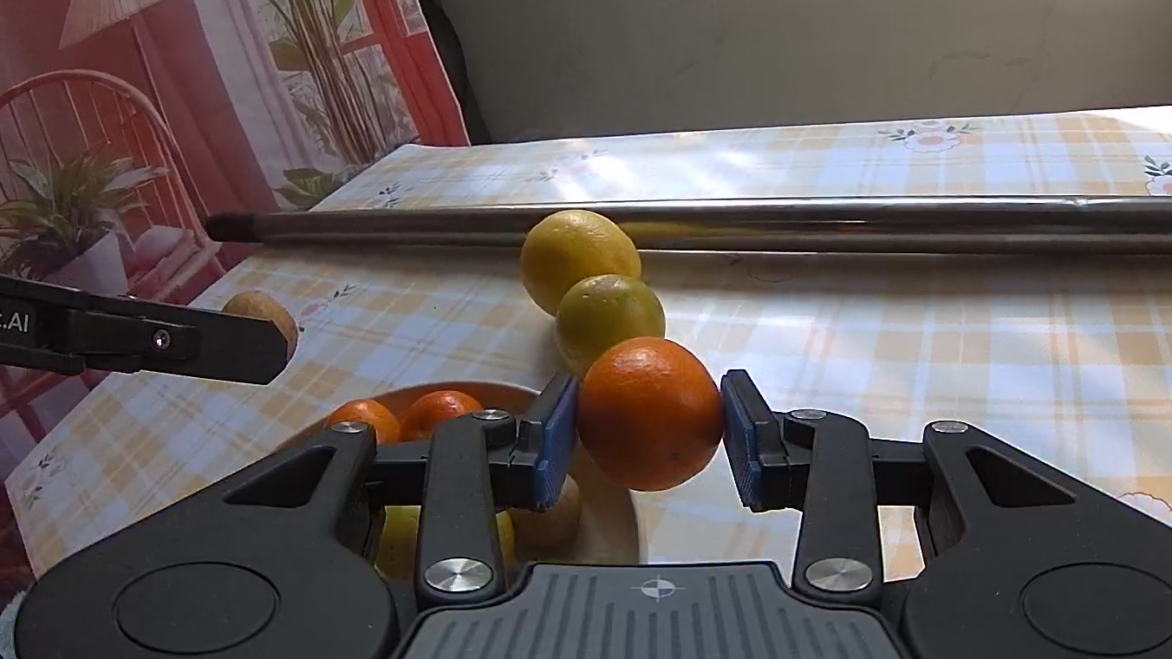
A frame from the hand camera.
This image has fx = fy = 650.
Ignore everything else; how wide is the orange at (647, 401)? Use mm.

Approximately 30 mm

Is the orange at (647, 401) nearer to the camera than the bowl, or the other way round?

The orange

